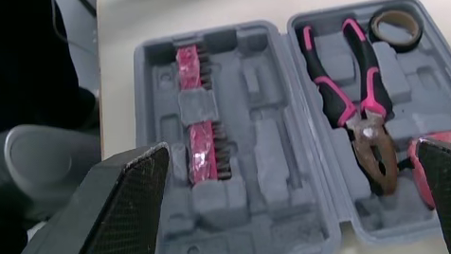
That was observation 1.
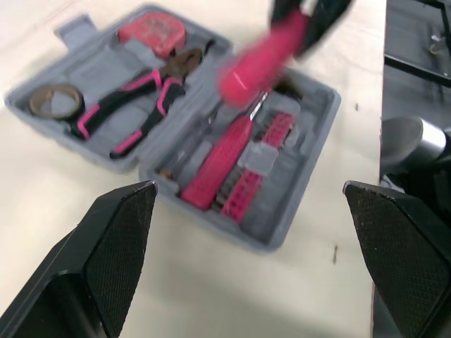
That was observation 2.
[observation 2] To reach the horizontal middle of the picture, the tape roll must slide right.
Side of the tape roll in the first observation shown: right.
